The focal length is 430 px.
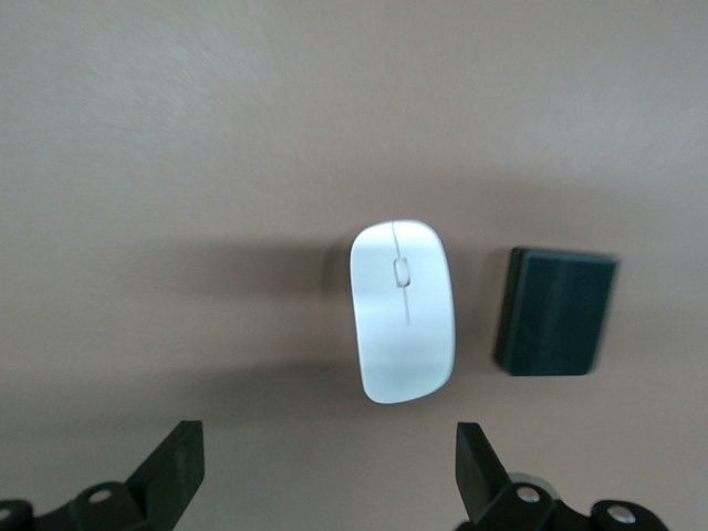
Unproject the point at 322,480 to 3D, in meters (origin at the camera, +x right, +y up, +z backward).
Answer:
(-0.023, -0.139, -0.282)

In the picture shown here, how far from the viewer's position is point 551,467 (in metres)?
0.324

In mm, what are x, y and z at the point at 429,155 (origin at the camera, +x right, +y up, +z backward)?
(42, 67, -250)

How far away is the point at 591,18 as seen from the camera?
25.3cm

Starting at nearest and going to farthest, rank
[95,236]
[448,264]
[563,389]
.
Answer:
1. [95,236]
2. [448,264]
3. [563,389]

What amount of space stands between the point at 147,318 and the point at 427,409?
0.184 meters

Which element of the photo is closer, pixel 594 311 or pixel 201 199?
pixel 201 199

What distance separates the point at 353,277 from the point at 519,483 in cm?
14.2

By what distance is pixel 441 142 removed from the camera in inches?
9.82

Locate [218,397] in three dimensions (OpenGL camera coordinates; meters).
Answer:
(-0.083, -0.076, -0.254)

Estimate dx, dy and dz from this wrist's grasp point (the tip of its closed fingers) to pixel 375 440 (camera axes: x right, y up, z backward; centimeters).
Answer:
(2.2, -5.1, -12.0)

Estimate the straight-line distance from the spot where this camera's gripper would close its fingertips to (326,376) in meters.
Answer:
0.103

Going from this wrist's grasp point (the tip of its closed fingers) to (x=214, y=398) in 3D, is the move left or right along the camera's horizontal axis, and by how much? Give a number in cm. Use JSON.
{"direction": "left", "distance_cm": 7.5}

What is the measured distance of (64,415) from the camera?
236 millimetres

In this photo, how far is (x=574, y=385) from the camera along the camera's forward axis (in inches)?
12.27

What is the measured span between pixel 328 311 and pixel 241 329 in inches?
2.01

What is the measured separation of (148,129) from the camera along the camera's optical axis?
21.5cm

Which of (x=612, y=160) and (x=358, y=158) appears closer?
(x=358, y=158)

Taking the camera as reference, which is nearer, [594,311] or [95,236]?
[95,236]

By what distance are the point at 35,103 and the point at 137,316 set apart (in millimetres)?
114

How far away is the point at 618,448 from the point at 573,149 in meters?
0.237

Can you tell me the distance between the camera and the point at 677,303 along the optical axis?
1.036ft

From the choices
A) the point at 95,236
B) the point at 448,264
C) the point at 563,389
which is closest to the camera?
the point at 95,236

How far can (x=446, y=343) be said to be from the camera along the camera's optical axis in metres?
0.254

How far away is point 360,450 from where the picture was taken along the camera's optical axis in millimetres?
284

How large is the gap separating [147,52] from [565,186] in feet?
0.823

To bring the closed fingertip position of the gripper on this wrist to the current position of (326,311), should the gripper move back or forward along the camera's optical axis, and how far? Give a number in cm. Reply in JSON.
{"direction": "forward", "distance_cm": 9.3}
